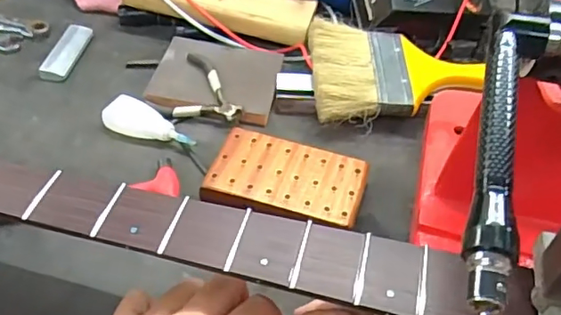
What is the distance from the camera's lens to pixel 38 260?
1.294 ft

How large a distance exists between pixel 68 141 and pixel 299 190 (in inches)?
8.49

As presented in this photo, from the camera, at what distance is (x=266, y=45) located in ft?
1.86

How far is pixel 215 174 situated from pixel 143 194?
0.09 meters

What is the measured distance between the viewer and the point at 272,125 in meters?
0.51

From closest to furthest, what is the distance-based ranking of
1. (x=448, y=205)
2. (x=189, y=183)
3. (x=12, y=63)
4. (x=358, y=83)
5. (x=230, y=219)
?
(x=230, y=219)
(x=448, y=205)
(x=189, y=183)
(x=358, y=83)
(x=12, y=63)

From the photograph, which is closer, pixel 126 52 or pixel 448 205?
pixel 448 205

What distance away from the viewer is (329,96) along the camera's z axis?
483 millimetres

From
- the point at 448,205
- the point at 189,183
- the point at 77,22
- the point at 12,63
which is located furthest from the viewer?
the point at 77,22

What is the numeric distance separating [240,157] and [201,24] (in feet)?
0.60

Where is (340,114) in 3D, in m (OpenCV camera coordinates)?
(0.053, -0.038, 0.483)

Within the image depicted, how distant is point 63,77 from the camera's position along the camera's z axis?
1.744 feet

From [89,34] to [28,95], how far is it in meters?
0.10

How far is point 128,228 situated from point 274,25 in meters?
0.30

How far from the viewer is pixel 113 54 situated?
0.57 meters

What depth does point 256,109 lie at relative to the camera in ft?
1.66

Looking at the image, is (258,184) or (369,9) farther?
(369,9)

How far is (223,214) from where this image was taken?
0.33 meters

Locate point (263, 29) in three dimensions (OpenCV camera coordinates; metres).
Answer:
(-0.018, -0.131, 0.555)

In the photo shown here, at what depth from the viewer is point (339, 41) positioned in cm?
52.3

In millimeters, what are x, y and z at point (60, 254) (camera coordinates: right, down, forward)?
(-163, 72, 402)

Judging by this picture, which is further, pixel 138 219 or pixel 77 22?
pixel 77 22

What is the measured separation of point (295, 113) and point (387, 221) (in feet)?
0.47
